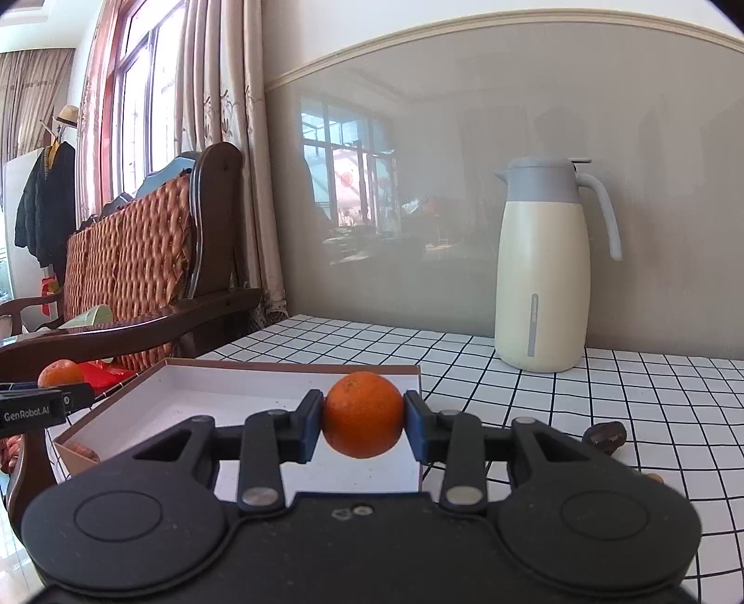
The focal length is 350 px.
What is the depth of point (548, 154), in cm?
43.0
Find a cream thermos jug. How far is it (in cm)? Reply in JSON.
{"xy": [543, 275], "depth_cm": 36.4}
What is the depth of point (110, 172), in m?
1.458
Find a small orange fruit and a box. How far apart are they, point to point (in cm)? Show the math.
Small orange fruit: at (362, 411), depth ≈ 11.7 cm
Box: at (179, 389), depth ≈ 39.9 cm
Difference across the image ≈ 24.8 cm
Depth difference = 39.9 - 11.7 = 28.2 cm
Total distance = sqrt(difference across the image^2 + depth difference^2) = sqrt(24.8^2 + 28.2^2) = 37.6 cm
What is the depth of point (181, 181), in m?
0.648
